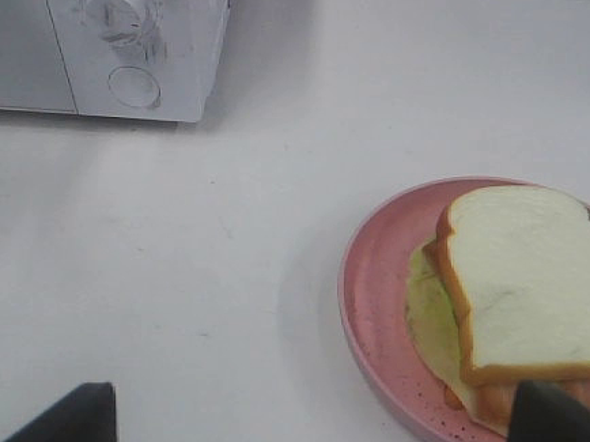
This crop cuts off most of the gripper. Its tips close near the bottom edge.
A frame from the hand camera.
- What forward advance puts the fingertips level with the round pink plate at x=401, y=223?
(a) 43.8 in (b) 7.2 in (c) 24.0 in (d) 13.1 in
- d
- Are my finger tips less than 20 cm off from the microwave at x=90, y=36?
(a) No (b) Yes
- a
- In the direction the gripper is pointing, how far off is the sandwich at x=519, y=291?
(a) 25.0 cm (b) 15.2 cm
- a
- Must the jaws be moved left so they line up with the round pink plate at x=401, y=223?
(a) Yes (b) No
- b
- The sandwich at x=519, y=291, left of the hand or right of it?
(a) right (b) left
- a
